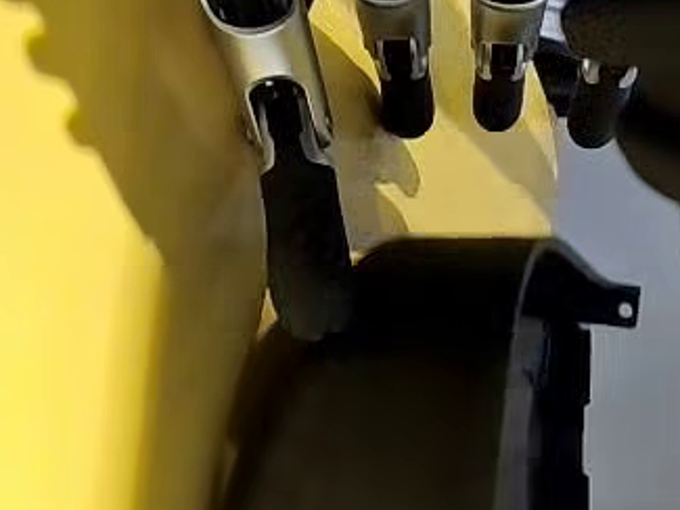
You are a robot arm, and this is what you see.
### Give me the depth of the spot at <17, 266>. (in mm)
106 mm.

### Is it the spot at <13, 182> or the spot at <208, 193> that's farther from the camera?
The spot at <208, 193>.

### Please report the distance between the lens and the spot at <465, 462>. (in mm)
124 mm.

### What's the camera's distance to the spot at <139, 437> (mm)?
125 mm.

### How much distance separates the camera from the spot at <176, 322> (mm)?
129 mm.

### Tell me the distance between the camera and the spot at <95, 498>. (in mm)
118 mm.

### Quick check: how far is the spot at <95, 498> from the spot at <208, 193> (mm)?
58 mm.

